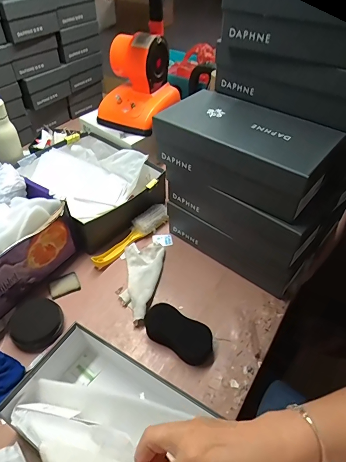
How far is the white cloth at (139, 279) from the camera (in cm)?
69.0
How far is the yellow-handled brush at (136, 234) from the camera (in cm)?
76.4
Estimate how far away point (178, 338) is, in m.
0.581
